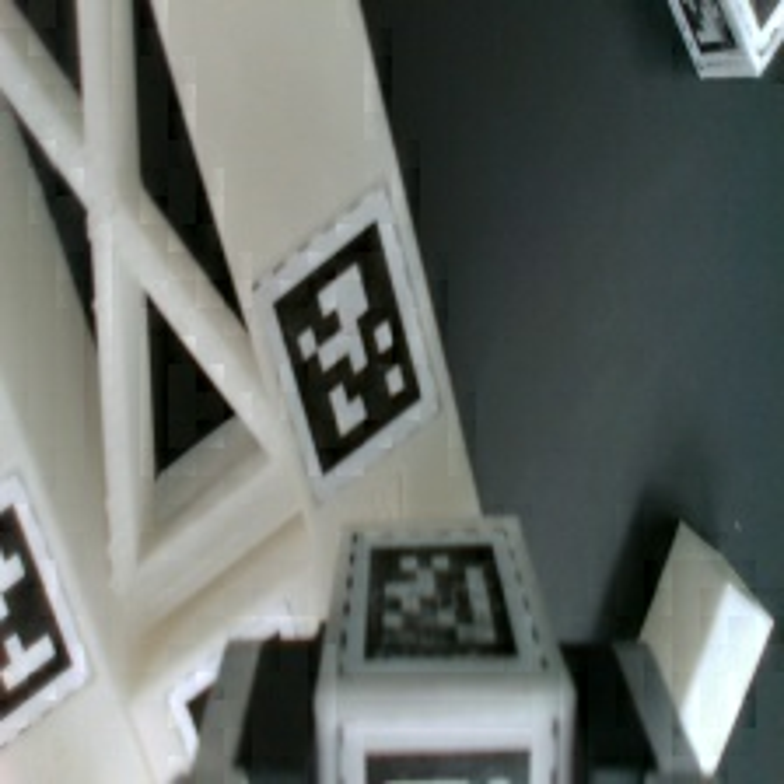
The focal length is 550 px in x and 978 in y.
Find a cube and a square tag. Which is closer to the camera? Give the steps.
Cube: pixel (705, 635), depth ≈ 19.2 cm
Square tag: pixel (348, 337), depth ≈ 9.5 cm
Compare the depths: 9.5 < 19.2
Closer: square tag
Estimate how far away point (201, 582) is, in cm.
11.0
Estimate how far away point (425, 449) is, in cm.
9.9
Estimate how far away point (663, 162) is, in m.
0.195
